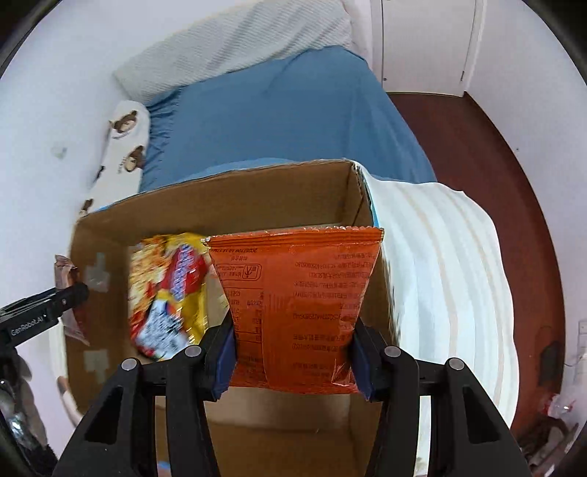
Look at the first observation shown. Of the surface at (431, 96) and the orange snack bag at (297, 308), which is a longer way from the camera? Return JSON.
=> {"result": "surface at (431, 96)"}
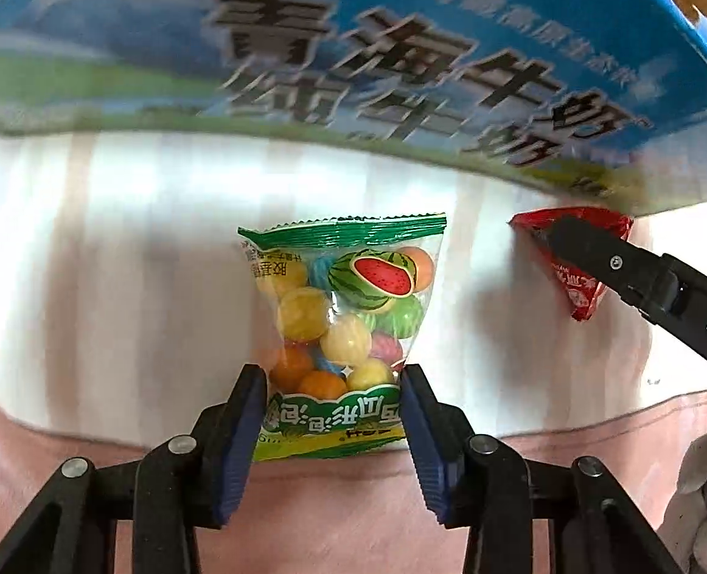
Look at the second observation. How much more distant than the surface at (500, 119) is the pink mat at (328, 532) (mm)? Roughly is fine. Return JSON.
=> {"result_mm": 39}
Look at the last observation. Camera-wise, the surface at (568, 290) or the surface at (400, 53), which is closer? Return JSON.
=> {"result": "surface at (400, 53)"}
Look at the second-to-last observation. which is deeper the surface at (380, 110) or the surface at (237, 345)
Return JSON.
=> {"result": "surface at (380, 110)"}
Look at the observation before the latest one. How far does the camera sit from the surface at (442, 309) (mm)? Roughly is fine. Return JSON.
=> {"result_mm": 194}
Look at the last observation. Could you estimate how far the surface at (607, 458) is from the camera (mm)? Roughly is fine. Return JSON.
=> {"result_mm": 180}
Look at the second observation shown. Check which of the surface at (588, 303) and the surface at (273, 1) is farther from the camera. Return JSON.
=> {"result": "surface at (588, 303)"}
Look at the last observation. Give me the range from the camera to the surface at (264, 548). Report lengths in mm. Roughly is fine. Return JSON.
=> {"result_mm": 142}
